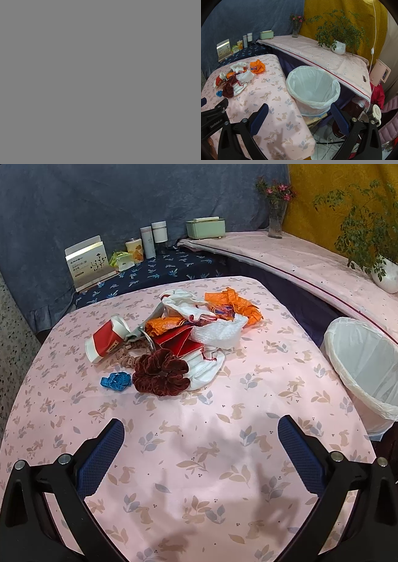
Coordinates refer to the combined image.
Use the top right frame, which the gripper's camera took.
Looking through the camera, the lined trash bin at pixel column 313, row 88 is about 51 centimetres away.
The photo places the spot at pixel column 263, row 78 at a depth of 34 centimetres.
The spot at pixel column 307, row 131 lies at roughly 20 centimetres from the camera.
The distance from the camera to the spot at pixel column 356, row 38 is 48 centimetres.
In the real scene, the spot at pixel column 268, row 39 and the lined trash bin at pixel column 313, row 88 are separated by 87 centimetres, point to point.
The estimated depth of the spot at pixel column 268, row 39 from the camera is 84 centimetres.
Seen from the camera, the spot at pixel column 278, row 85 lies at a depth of 32 centimetres.
